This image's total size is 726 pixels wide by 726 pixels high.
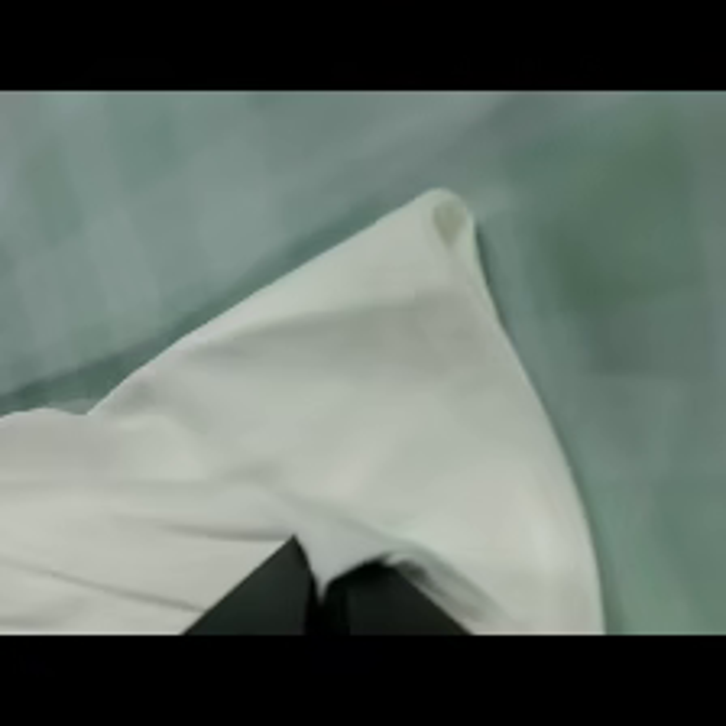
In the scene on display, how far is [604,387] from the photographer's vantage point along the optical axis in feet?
0.568

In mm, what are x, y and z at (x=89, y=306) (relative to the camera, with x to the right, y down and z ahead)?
(-101, -43, 332)

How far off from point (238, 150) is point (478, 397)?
112mm

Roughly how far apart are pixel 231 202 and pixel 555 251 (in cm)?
11.6

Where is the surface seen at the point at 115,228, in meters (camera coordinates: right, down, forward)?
(-0.081, -0.071, 0.301)

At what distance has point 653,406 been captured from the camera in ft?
0.546

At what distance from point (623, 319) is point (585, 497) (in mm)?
46

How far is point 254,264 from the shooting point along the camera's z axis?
24.8 cm

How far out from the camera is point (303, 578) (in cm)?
15.9

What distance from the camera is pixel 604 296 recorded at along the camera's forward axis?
16.8 cm

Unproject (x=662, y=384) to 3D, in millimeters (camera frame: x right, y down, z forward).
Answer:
(76, -4, 163)

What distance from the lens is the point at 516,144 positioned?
0.173m

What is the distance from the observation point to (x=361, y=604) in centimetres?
14.5

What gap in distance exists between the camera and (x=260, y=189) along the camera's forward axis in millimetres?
236

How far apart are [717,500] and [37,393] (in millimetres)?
329

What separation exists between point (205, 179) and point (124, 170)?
0.049 meters

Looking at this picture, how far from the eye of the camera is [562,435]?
18.5 cm

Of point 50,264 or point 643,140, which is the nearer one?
point 643,140

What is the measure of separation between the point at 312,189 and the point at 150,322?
10.8 cm

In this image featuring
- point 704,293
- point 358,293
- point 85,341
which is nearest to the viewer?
point 704,293

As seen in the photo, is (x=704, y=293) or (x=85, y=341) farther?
(x=85, y=341)

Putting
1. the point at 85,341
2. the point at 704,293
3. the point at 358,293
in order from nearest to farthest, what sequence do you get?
the point at 704,293 < the point at 358,293 < the point at 85,341

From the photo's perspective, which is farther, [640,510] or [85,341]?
[85,341]
